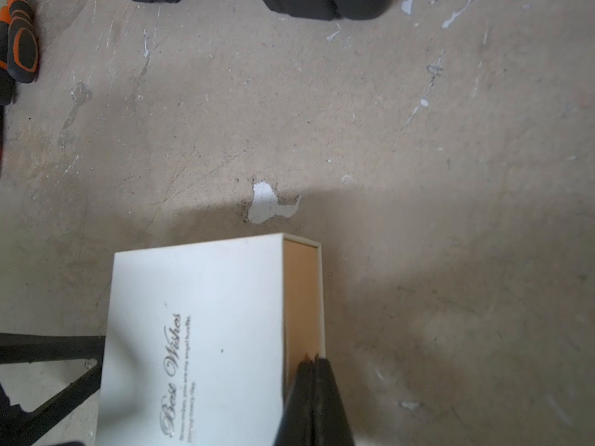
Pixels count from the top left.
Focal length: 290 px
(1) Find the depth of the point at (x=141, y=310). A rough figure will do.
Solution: Somewhere near 5 in.
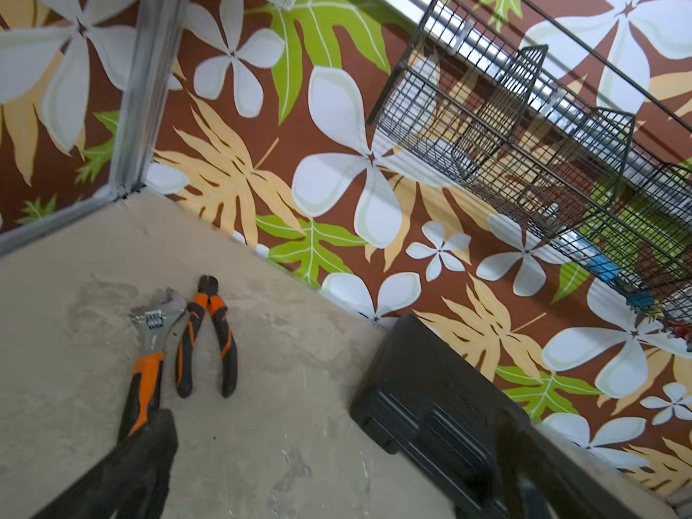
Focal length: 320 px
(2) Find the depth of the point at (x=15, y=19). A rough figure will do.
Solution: Somewhere near 10 in.
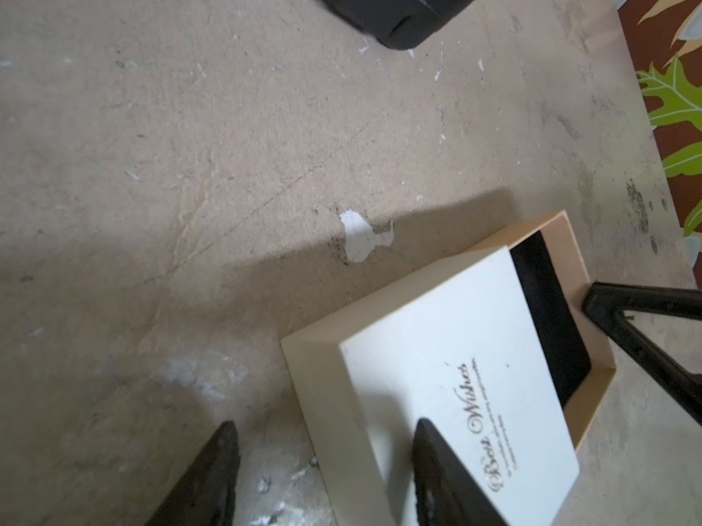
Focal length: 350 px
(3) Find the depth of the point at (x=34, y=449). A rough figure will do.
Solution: Somewhere near 3 in.
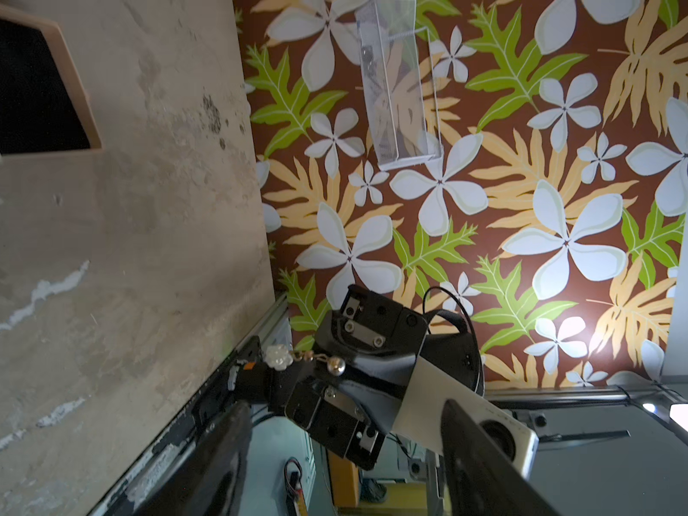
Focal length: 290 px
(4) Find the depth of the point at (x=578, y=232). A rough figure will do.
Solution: Somewhere near 26 in.
